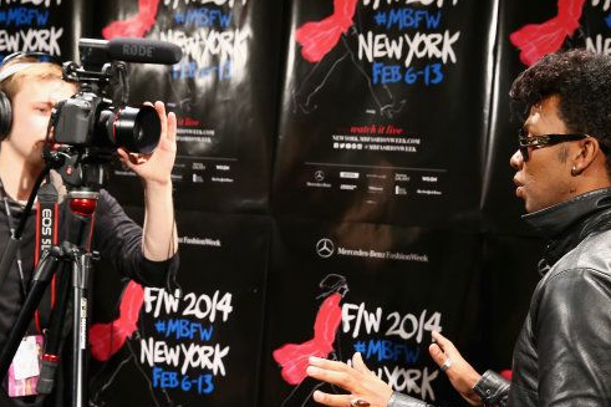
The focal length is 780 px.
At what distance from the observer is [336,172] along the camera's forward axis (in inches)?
115

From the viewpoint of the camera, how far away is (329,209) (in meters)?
2.92

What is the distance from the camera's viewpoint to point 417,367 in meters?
2.77

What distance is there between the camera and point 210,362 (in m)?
3.08

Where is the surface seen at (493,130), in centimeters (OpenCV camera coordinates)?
(66, -26, 270)

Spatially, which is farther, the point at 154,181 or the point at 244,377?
the point at 244,377

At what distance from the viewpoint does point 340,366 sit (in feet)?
4.82

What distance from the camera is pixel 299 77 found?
3009 mm

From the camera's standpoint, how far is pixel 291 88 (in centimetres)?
302

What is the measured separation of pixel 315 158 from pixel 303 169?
67mm

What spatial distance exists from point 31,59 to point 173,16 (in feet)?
3.54

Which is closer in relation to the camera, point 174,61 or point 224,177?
point 174,61

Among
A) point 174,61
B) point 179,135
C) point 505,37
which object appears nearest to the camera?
point 174,61

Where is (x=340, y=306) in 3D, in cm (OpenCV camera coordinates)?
(13, 39, 289)

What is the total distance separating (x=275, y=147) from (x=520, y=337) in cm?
169

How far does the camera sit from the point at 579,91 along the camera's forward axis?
1.53 m

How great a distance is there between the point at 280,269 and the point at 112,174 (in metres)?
0.86

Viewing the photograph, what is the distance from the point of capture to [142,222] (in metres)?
3.20

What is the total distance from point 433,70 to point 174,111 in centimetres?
109

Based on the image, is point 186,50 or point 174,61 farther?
point 186,50

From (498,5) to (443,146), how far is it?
525 millimetres

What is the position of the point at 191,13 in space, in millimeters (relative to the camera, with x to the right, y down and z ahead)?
(-466, -776, 3196)

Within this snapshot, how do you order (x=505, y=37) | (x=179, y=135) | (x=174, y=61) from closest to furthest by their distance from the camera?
1. (x=174, y=61)
2. (x=505, y=37)
3. (x=179, y=135)
